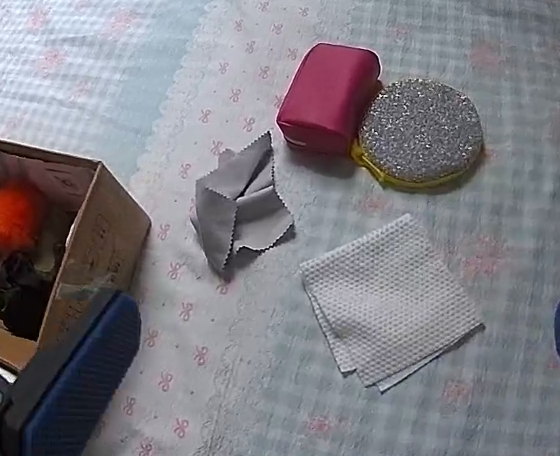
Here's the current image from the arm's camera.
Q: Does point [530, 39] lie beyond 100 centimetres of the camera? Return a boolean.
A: False
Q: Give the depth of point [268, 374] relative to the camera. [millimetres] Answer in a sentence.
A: The range from the camera to point [268, 374] is 366 millimetres.
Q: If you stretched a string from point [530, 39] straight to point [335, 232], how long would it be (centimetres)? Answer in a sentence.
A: The distance separating point [530, 39] and point [335, 232] is roughly 29.2 centimetres.
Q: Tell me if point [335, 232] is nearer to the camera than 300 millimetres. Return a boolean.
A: False
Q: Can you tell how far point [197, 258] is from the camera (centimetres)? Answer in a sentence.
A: The estimated depth of point [197, 258] from the camera is 41.7 centimetres.
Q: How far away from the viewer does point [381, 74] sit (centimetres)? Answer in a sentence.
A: In camera coordinates, point [381, 74] has a depth of 45.6 centimetres.
